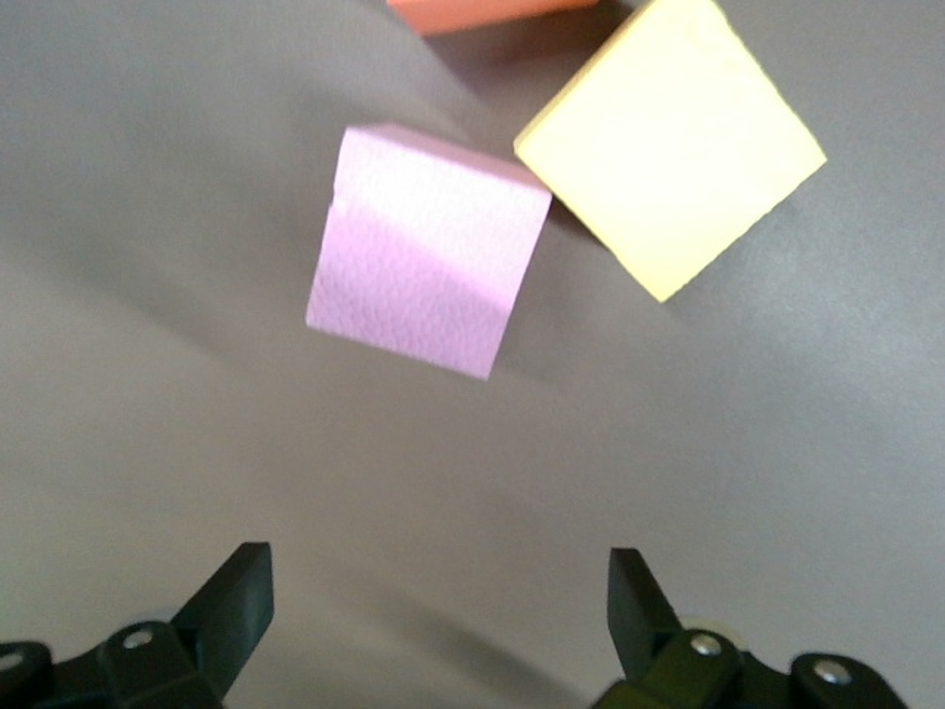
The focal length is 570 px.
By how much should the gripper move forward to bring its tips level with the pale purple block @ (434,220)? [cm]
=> roughly 0.6 cm
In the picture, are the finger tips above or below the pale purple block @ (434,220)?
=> below
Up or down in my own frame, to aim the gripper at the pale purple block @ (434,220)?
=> up
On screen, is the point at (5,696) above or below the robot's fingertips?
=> below
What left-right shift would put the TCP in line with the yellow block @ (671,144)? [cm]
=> 6.3 cm right
